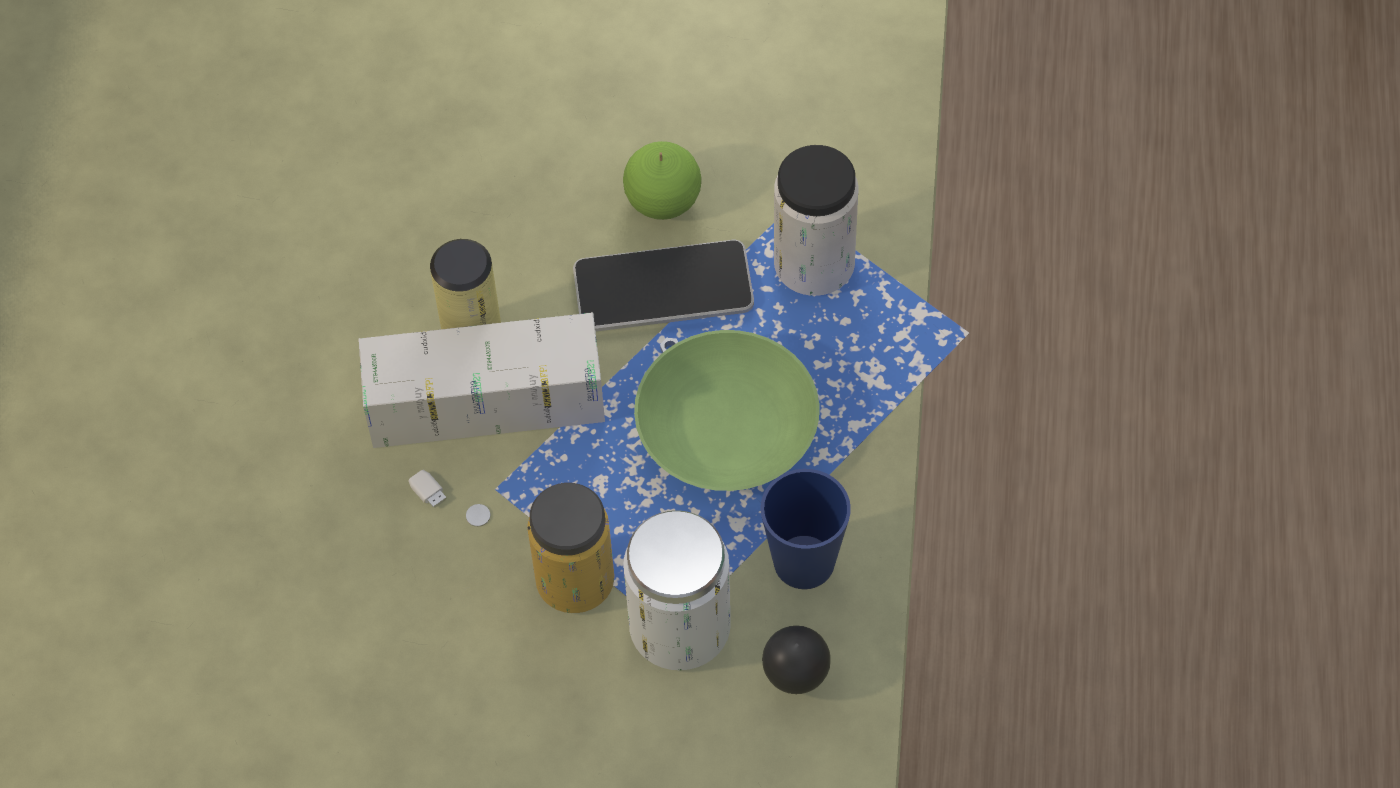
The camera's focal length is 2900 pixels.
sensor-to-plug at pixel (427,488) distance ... 8.2 feet
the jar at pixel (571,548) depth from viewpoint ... 7.7 feet
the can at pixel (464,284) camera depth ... 8.1 feet
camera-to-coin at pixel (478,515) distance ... 8.2 feet
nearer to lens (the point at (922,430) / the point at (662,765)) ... The point at (662,765)
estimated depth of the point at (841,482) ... 8.2 feet
